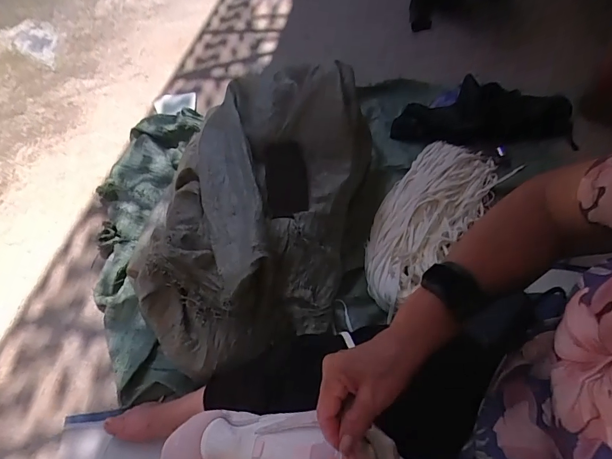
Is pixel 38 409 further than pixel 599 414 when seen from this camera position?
Yes

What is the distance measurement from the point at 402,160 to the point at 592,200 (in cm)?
85.0

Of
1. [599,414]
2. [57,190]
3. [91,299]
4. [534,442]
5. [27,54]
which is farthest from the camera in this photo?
[27,54]

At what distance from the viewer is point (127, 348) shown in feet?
2.798

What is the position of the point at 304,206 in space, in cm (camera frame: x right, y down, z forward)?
(-0.4, -5.0, 89.4)

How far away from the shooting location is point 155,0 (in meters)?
2.004

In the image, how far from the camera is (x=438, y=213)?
96.3cm

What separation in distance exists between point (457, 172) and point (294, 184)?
1.451 feet

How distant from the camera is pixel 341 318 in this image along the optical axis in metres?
0.829

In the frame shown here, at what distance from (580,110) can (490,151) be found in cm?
26.6

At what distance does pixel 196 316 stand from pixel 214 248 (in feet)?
0.425

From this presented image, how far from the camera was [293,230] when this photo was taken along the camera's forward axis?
831 millimetres

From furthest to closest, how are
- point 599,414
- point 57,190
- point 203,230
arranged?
1. point 57,190
2. point 203,230
3. point 599,414

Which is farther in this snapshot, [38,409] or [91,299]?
[91,299]

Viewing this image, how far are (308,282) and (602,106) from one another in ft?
3.153

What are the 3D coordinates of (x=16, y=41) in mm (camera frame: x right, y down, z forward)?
(-1293, -839, 1793)

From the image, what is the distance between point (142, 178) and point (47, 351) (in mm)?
512

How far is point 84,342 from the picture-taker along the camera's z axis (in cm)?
90.1

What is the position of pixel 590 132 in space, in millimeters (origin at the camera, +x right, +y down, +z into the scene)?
(769, -264, 1084)

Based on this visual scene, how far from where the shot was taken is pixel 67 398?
830 mm

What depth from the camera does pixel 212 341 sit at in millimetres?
739

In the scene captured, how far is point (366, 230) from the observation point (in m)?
0.987

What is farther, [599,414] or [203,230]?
[203,230]
